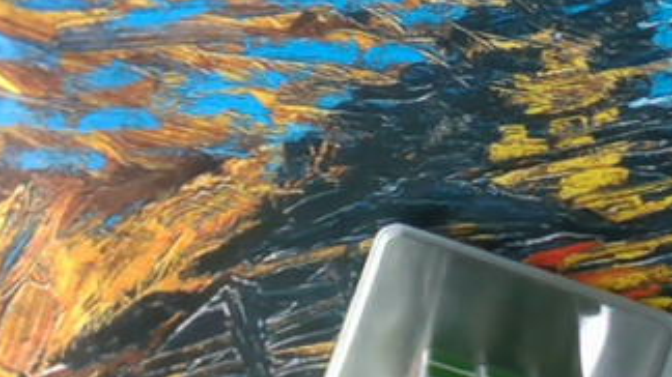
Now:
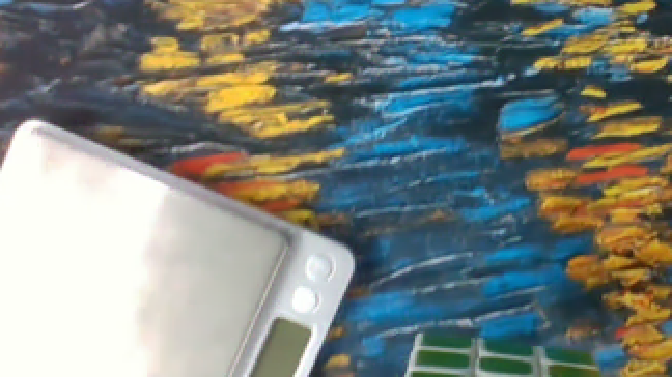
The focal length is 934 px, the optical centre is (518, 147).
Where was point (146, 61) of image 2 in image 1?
[494, 151]
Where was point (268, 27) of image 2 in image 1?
[616, 106]
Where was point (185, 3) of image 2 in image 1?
[532, 87]
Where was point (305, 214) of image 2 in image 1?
[668, 300]
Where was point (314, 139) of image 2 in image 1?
[671, 220]
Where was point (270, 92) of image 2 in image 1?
[623, 173]
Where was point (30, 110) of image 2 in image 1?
[377, 213]
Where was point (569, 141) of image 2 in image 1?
out of view
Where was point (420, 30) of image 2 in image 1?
out of view
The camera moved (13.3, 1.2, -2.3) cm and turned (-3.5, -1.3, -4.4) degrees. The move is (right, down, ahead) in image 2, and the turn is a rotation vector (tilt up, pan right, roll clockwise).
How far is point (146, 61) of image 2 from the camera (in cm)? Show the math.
Same point in image 1: (494, 151)
Lens distortion: small
With the camera's turn undone = (494, 151) rotated by (3.5, 1.3, 4.4) degrees = (517, 93)
Disparity in x = 517 − 146 = 371 px
Pixels from centre = 517 − 518 = -1 px
Depth = (focal length × move right − pixels from centre × move ahead) / disparity = (934 × 13.3 − (-1) × (-2.3)) / 371 = (12422.2 − 2.3) / 371 = 12419.9 / 371 = 33.5 cm
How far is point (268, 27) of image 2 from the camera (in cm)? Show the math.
Same point in image 1: (616, 106)
Lens distortion: small
With the camera's turn undone = (616, 106) rotated by (3.5, 1.3, 4.4) degrees = (643, 57)
Disparity in x = 643 − 268 = 375 px
Pixels from centre = 643 − 518 = 125 px
Depth = (focal length × move right − pixels from centre × move ahead) / disparity = (934 × 13.3 − 125 × (-2.3)) / 375 = (12422.2 − (-287.5)) / 375 = 12709.7 / 375 = 33.9 cm
